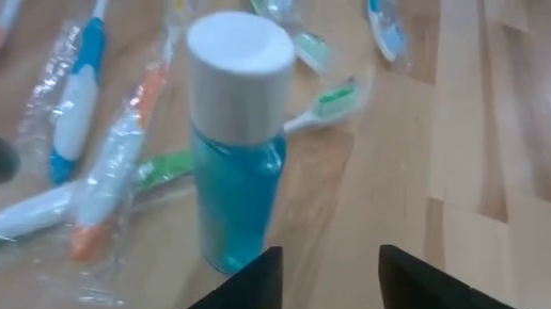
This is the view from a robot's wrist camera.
Prompt: In the camera's picture, would you move the gripper up or down to point at the toothbrush near (x=79, y=97)? Reply in plain English.
Response: In the picture, up.

Prompt: Give the depth of the toothbrush near (x=79, y=97) relative to the camera. Reply in plain English.
Response: Close to 16.3 cm.

Prompt: Operator check: the white-capped teal bottle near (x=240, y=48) left or right of TCP? Reply in plain English.
Response: Left, as far as I can tell.

Prompt: Tell me whether the toothbrush near (x=79, y=97) is left or right of the end effector. Reply in plain English.
Response: Left, as far as I can tell.

Prompt: From the wrist camera's point of view, how high or low is the white-capped teal bottle relative to the gripper's aim? Reply in plain English.
Response: A correction of 5.9 cm up.

